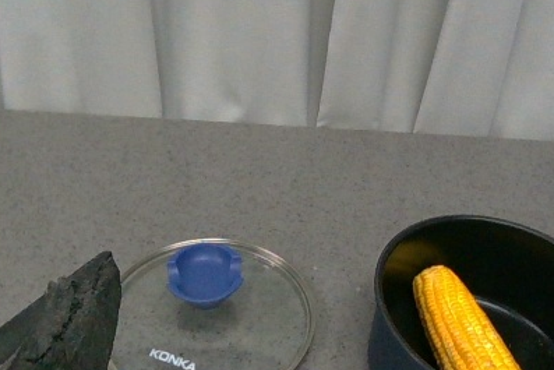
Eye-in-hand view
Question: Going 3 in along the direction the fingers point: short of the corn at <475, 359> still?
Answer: Yes.

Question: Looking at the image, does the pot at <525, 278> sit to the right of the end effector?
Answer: Yes.

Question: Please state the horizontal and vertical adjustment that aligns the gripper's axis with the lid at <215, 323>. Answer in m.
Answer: 0.074 left, then 0.258 down

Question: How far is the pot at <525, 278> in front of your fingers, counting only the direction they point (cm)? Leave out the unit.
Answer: 25.9

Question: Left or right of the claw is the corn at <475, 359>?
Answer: right

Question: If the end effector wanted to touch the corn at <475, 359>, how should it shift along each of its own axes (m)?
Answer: 0.105 right, then 0.216 down, then 0.170 forward

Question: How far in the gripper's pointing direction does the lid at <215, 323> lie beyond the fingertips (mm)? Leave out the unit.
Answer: 245

